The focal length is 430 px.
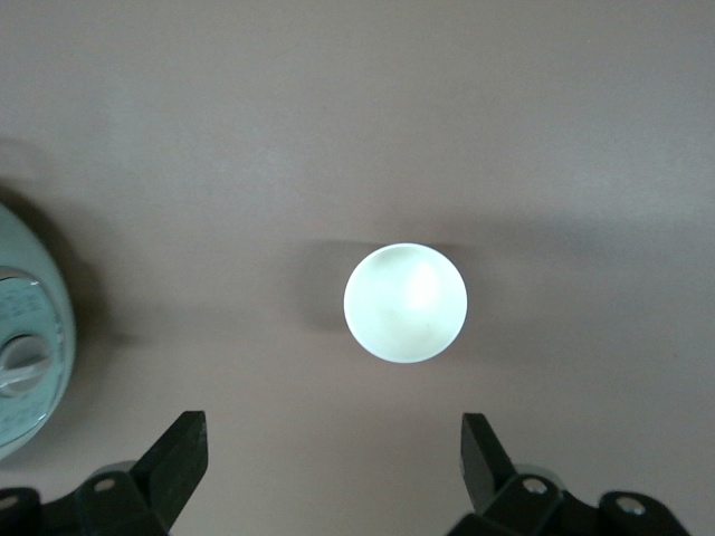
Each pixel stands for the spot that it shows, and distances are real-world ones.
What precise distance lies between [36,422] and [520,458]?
0.388 m

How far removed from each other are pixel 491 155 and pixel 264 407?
0.280 metres

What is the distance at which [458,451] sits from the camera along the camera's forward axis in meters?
0.376

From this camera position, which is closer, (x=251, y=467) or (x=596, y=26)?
(x=596, y=26)

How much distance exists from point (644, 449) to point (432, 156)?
0.310 m

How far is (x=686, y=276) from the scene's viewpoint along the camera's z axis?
0.346 metres

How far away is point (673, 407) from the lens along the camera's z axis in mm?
364

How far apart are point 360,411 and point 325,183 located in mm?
194

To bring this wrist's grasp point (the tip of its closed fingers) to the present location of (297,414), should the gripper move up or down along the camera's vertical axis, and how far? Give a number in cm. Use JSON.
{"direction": "down", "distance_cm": 6.1}

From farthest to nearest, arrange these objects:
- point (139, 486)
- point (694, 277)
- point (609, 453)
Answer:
point (609, 453) > point (694, 277) > point (139, 486)

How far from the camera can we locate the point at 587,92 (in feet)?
1.067

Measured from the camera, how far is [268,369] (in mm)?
369

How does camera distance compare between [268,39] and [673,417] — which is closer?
[268,39]

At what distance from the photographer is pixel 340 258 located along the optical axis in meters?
0.351

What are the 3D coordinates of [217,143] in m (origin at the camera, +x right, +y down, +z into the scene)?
(-0.113, -0.102, 0.339)

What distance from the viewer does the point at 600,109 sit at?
32.7 cm

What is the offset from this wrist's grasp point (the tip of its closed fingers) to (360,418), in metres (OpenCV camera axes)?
(0.010, 0.063, 0.209)

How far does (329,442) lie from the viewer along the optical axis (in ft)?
1.240

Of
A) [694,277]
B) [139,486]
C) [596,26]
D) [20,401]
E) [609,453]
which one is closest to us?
[139,486]

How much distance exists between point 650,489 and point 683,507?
0.033m

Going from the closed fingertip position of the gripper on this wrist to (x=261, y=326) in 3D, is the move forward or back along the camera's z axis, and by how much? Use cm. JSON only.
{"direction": "forward", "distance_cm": 19.8}

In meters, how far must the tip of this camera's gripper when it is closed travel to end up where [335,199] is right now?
0.216

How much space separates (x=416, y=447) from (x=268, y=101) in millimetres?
312

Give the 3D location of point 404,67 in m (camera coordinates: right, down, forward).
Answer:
(0.033, -0.155, 0.326)

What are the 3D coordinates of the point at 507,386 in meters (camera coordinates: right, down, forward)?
(0.124, 0.097, 0.365)

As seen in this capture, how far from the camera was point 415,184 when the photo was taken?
340mm

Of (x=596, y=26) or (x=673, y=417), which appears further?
(x=673, y=417)
